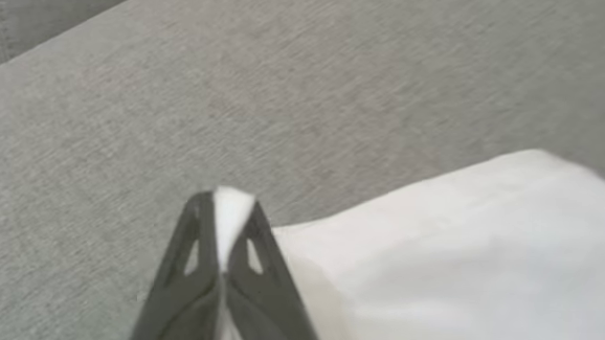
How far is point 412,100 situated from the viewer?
17.3 cm

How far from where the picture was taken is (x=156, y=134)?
163 mm

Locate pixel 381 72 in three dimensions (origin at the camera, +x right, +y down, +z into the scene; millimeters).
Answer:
(26, -33, 180)

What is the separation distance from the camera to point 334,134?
6.52 inches

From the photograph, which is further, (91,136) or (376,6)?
(376,6)

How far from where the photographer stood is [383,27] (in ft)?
0.63

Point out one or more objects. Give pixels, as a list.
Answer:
- white sleeve [493,291]

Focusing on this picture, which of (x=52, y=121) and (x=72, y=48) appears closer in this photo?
(x=52, y=121)

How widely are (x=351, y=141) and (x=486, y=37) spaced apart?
0.07 meters

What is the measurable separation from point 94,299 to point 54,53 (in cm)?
10.5

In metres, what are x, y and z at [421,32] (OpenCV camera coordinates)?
(0.042, -0.049, 0.190)

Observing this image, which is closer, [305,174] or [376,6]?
[305,174]

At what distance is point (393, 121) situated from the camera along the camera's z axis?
0.555ft

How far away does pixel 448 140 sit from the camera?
166 millimetres

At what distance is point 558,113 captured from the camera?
0.572 ft

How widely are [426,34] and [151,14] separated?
0.10 meters

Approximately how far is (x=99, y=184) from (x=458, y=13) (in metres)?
0.14

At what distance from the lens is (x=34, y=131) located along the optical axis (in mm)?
164
